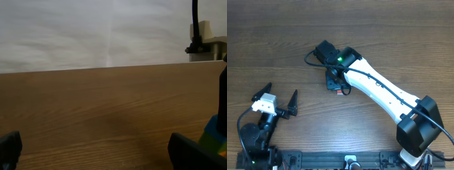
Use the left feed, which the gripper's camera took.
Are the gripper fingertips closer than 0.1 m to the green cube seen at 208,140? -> No
